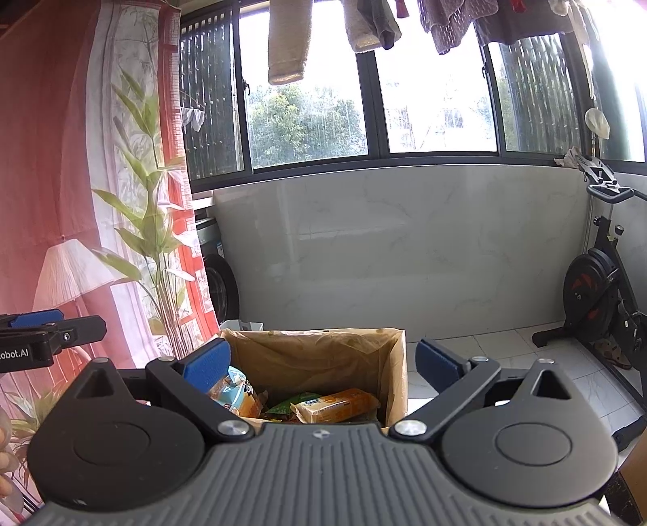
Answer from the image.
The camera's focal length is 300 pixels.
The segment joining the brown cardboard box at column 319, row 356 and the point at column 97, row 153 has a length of 0.66 m.
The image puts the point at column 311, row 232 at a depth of 1.56 m.
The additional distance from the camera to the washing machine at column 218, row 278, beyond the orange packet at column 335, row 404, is 1.07 m.
